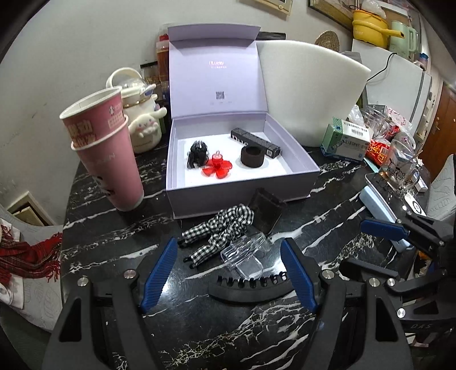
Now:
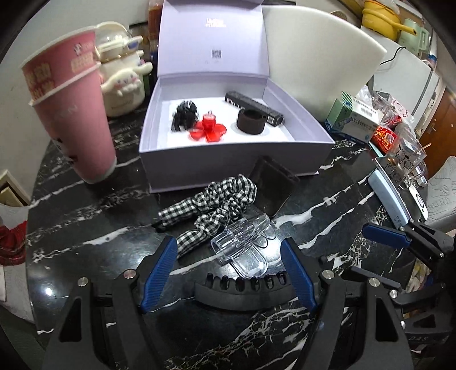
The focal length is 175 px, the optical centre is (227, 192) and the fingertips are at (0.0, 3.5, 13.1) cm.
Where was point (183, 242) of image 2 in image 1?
[200, 253]
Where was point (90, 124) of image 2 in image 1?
[124, 166]
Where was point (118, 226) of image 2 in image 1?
[149, 244]
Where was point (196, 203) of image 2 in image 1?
[209, 226]
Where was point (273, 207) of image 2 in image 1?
[268, 227]
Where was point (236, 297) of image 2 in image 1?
[238, 292]
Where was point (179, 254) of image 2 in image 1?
[197, 262]
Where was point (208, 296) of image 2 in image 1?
[218, 291]
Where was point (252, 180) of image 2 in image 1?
[250, 208]
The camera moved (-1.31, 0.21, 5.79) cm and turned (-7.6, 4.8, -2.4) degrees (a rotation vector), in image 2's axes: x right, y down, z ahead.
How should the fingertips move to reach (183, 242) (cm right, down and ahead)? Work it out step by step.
Match in image 1: (200, 253)
Lens distortion: too large to triangulate
Depth by eye ≈ 13.3 cm
Right of the camera ≈ -3.4 cm
Down from the camera ≈ 4.0 cm
Offset = (right, down, depth) - fingertips = (-3.4, 4.0, 13.3) - (0.0, 3.5, 13.1) = (-3.4, 0.5, 0.2) cm
Between the fingers? maybe
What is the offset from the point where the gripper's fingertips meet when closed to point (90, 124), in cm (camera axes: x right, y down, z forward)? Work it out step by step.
Match in image 1: (124, 166)
Lens distortion: too large to triangulate
Depth by eye ≈ 12.4 cm
Right of the camera ≈ -13.5 cm
Down from the camera ≈ -6.7 cm
Offset = (right, down, depth) - fingertips = (-13.5, -6.7, 12.4) - (0.0, 3.5, 13.1) = (-13.5, -10.2, -0.7) cm
Between the fingers? no
